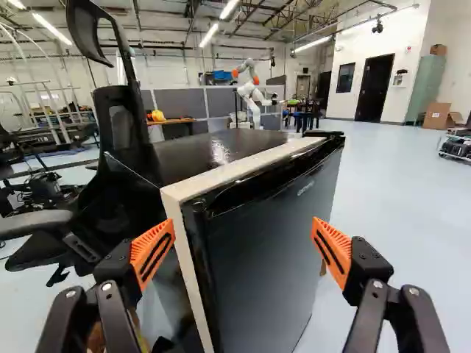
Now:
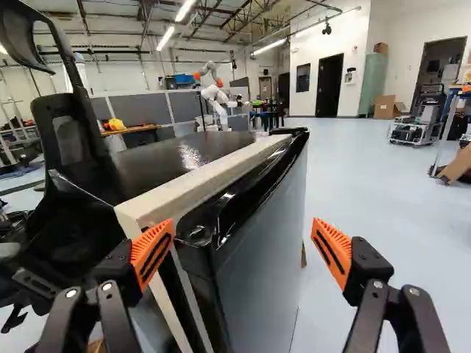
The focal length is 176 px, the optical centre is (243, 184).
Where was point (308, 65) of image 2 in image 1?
[353, 64]
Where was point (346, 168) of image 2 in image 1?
[383, 179]
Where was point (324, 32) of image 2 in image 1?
[374, 30]
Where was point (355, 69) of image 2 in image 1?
[406, 71]
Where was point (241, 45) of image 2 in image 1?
[282, 42]
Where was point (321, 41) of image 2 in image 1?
[370, 40]
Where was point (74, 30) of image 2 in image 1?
[128, 25]
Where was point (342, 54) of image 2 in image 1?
[393, 55]
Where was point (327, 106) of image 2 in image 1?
[370, 109]
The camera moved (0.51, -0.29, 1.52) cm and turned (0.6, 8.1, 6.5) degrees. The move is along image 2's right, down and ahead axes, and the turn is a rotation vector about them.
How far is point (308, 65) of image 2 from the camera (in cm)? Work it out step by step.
Same point in image 1: (353, 64)
Lens distortion: small
With the camera's turn undone = (353, 64) rotated by (-0.6, -8.1, -6.5) degrees = (308, 65)
Disparity in x = 308 - 308 = 0 px, too small to triangulate
Depth: about 671.8 cm
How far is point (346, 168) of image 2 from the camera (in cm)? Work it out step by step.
Same point in image 1: (383, 179)
Lens distortion: small
With the camera's turn undone = (383, 179) rotated by (-0.6, -8.1, -6.5) degrees = (345, 168)
Disparity in x = 345 - 346 = -1 px, too small to triangulate
Depth: about 223.5 cm
